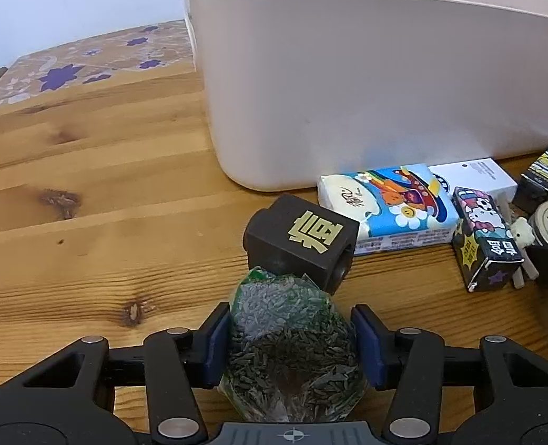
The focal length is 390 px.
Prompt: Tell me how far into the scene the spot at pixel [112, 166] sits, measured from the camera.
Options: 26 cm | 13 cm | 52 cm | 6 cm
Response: 26 cm

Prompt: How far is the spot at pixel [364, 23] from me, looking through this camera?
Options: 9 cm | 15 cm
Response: 15 cm

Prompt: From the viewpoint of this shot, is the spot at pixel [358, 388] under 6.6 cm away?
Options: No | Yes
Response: No

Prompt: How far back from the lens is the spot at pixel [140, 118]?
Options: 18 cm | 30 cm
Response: 30 cm

